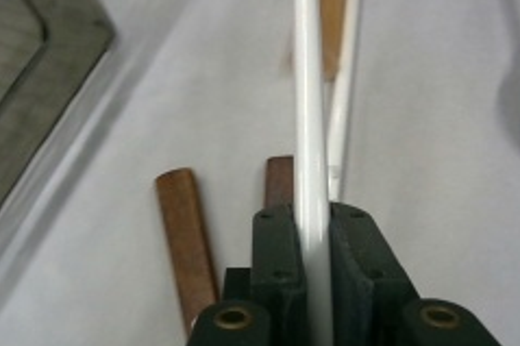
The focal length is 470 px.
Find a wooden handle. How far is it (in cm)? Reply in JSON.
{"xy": [179, 192], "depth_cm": 17.9}
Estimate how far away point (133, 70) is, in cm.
21.7
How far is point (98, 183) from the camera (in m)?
0.196
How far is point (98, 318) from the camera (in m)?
0.174
